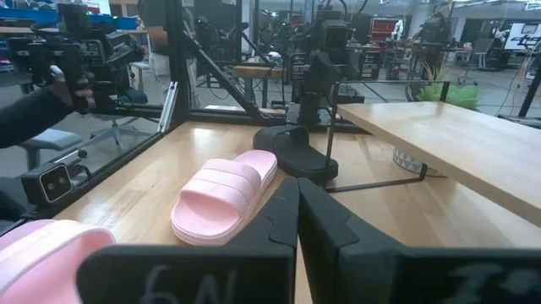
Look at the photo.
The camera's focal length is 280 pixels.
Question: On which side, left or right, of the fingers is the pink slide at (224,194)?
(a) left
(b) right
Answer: a

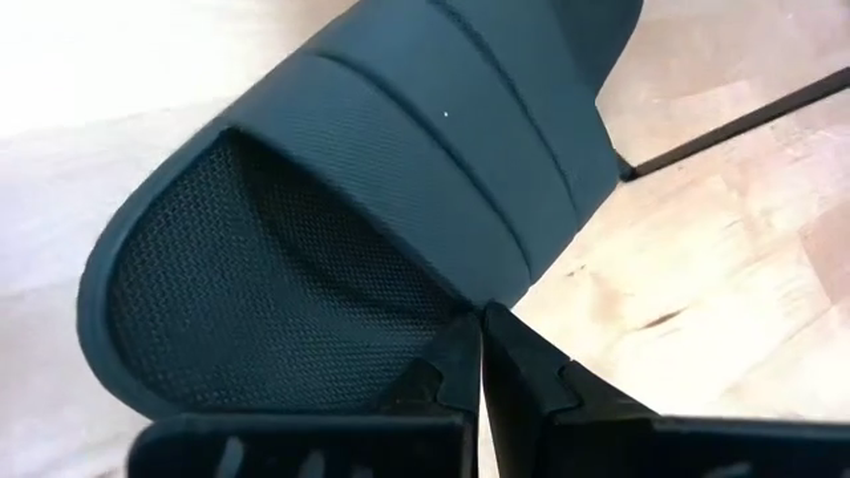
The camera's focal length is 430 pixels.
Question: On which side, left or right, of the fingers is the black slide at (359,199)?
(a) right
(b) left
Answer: b

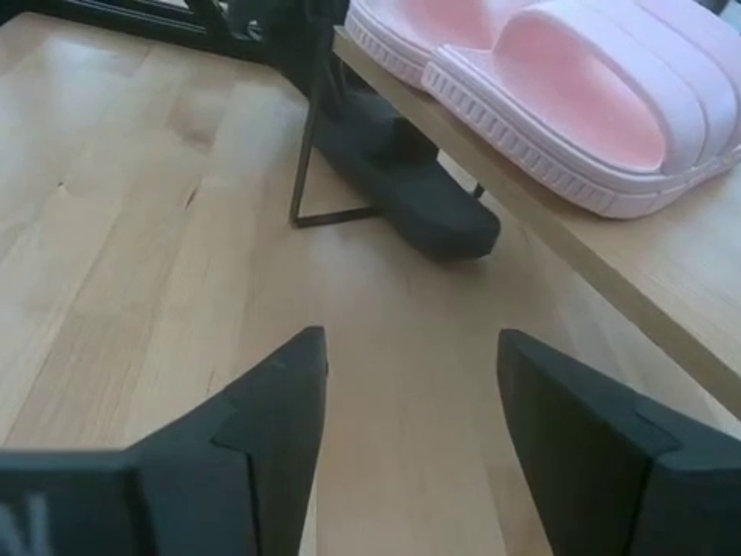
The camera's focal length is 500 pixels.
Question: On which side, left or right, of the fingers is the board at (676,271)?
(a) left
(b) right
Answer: b

